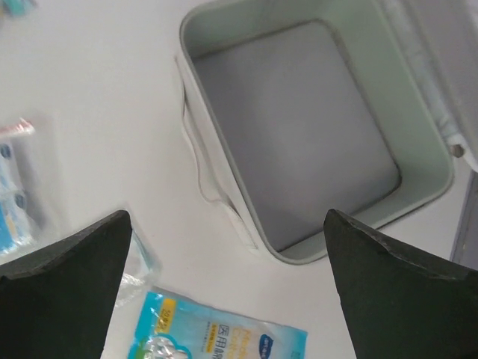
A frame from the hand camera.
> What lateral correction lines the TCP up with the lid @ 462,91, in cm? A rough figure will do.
24cm to the right
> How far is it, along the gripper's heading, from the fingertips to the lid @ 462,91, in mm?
approximately 193mm
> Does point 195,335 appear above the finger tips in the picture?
no
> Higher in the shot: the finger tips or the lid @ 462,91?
the lid @ 462,91
